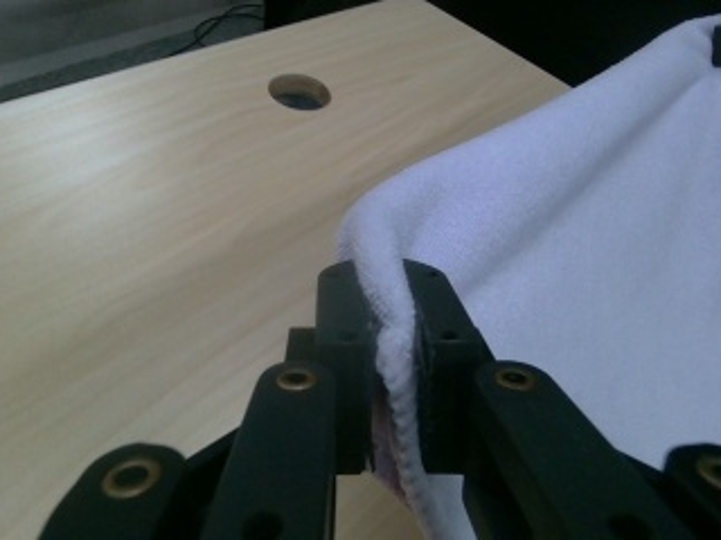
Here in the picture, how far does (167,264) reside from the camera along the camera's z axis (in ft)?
0.84

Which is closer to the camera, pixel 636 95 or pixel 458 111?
pixel 636 95

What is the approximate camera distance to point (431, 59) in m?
0.46

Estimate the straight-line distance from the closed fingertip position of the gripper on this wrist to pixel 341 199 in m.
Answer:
0.21

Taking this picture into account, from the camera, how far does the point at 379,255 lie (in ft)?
0.37

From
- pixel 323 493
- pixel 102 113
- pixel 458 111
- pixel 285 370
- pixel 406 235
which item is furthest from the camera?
pixel 458 111

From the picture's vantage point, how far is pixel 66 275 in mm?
237

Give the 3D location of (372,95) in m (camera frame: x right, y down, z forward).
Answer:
(0.009, -0.143, 0.402)

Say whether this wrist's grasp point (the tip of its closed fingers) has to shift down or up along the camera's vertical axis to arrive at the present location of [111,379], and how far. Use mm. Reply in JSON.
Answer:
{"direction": "down", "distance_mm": 41}

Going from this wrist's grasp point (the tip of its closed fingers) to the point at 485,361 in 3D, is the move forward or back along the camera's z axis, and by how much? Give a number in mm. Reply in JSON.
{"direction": "back", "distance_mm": 35}

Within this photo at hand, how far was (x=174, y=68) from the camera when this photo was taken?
0.36 metres

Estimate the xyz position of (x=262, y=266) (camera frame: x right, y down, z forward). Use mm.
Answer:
(-55, -2, 270)

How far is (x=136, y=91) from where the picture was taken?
1.106ft

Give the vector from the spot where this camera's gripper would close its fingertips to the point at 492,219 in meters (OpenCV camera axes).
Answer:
(0.042, -0.025, 0.056)

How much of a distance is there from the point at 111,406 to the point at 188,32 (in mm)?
1660

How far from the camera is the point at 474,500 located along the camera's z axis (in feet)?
0.24

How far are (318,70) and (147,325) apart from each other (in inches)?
10.56

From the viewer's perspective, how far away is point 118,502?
5.2 cm

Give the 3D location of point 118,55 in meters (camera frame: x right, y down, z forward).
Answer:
(-0.717, -0.637, 1.398)

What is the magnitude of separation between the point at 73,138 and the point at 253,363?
19.2cm

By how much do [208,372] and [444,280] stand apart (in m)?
0.16

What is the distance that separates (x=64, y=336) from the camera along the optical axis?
0.22m

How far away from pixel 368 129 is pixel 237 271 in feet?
0.55

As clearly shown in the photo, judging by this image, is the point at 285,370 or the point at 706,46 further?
the point at 706,46

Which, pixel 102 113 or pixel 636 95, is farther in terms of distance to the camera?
pixel 102 113

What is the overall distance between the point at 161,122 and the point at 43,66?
130.4cm

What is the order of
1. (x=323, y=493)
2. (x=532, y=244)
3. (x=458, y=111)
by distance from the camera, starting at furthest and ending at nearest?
1. (x=458, y=111)
2. (x=532, y=244)
3. (x=323, y=493)
